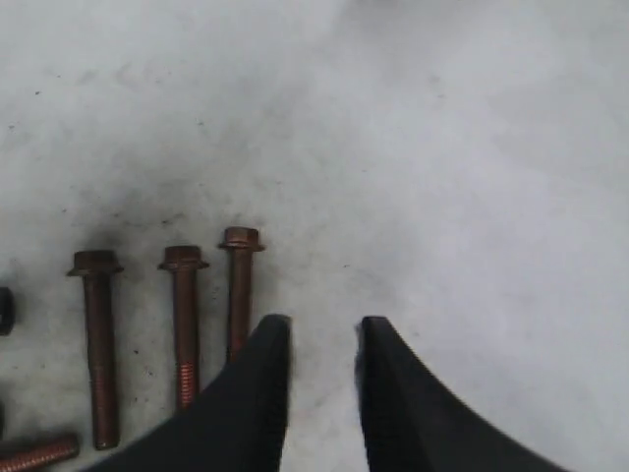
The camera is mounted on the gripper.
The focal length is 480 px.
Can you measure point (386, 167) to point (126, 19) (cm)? 14.2 cm
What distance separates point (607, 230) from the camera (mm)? 290 mm
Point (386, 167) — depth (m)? 0.250 m
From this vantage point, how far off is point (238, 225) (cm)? 21.8 cm
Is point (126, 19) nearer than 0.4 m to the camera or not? yep
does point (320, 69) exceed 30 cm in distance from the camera nope
